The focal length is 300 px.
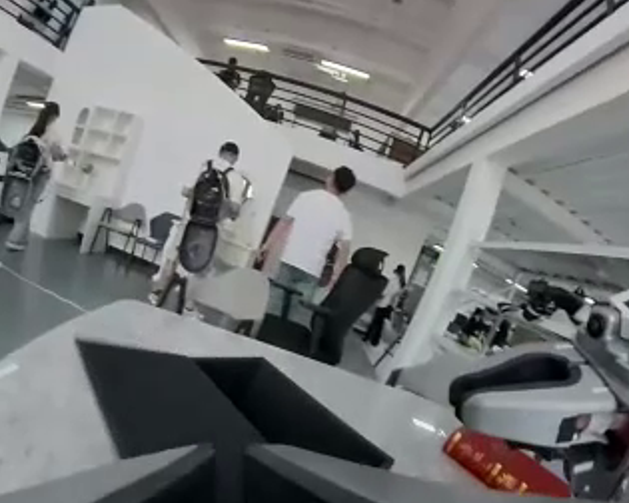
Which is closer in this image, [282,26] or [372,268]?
[372,268]

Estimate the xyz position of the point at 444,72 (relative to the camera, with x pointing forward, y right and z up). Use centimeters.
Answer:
(536.1, 250.9, 329.5)

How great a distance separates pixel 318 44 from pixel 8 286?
27.531 ft

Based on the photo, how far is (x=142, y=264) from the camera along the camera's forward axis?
362.6 cm

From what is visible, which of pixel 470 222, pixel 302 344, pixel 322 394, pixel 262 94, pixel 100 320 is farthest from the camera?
pixel 262 94

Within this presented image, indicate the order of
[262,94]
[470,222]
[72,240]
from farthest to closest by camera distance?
[262,94] → [72,240] → [470,222]

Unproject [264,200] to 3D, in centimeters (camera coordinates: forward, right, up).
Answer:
(373.6, -60.2, 64.4)

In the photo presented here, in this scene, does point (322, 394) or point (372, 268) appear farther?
point (372, 268)

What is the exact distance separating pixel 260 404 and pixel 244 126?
383.4 centimetres

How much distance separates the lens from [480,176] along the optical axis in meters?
2.788

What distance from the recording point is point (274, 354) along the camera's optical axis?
2.221 ft

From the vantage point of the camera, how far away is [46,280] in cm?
189.1

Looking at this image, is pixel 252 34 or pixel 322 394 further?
pixel 252 34

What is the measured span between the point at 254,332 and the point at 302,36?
324.60 inches

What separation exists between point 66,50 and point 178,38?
12.658ft

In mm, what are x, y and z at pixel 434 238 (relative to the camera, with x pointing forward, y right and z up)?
(6310, 2452, 293)

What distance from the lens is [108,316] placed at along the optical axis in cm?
47.1

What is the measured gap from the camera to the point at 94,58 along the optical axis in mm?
3318

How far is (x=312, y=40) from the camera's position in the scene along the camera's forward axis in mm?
7176

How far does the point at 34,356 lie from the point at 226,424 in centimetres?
28.4

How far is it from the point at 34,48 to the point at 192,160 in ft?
10.292

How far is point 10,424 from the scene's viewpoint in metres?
0.157

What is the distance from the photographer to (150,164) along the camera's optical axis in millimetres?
3522
